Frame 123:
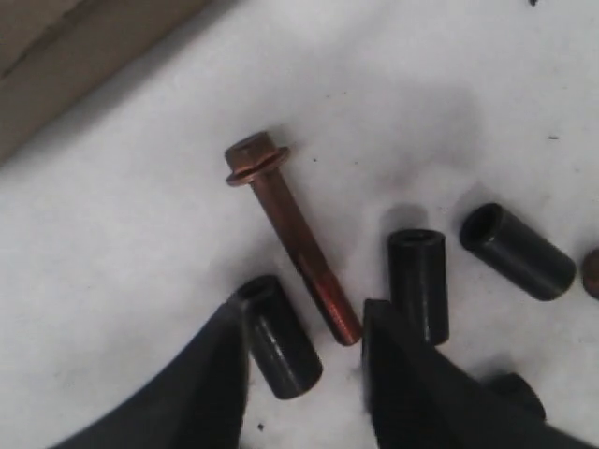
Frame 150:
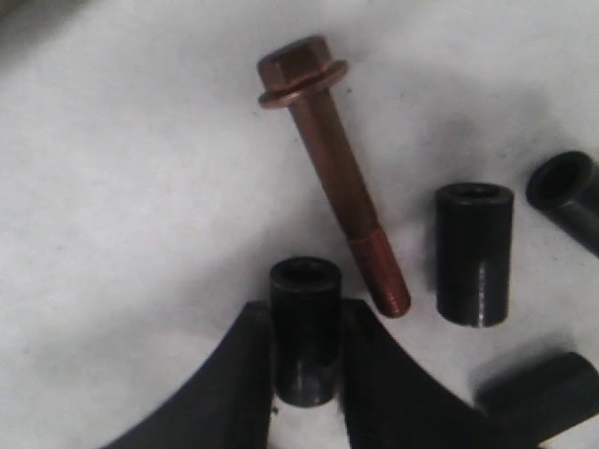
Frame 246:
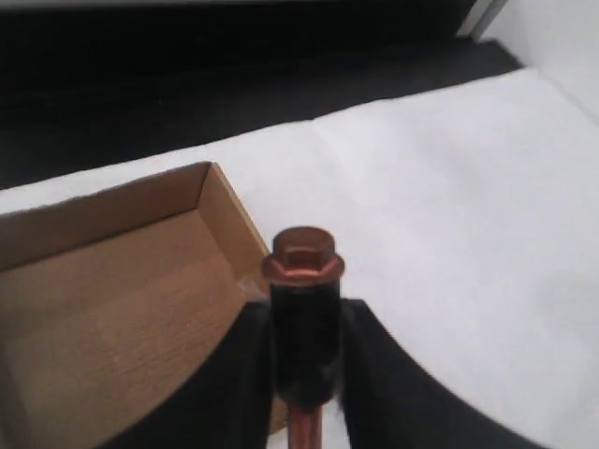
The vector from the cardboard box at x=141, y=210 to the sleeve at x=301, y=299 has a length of 19.2 cm.
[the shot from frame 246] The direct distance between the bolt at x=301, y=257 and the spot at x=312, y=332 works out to 1.7 cm.
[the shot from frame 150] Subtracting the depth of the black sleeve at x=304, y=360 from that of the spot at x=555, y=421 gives 2.6 cm.
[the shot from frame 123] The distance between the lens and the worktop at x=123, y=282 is 13.7 cm.
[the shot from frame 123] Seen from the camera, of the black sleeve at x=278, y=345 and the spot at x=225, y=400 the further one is the black sleeve at x=278, y=345.
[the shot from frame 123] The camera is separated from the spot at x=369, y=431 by 16.3 cm.
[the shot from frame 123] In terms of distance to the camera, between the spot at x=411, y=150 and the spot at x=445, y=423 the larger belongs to the spot at x=411, y=150.
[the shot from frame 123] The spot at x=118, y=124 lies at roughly 12.9 cm from the camera.
